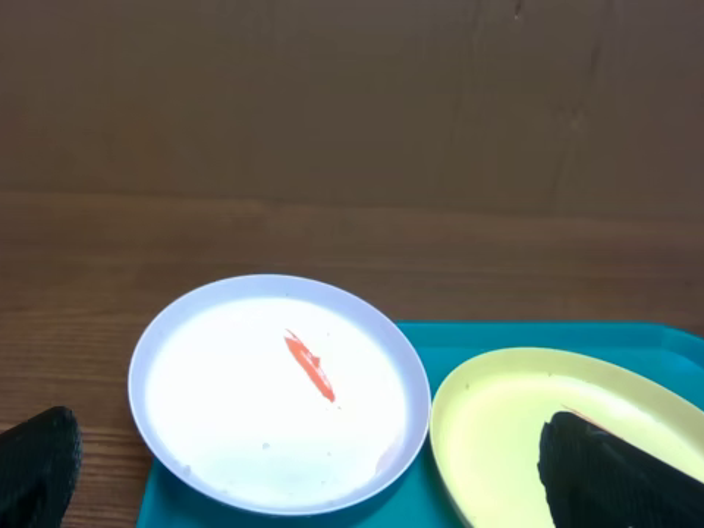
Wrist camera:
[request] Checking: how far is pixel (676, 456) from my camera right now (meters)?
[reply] 0.298 m.
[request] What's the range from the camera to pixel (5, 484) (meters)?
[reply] 0.068 m.
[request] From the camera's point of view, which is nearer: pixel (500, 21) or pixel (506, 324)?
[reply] Pixel (506, 324).
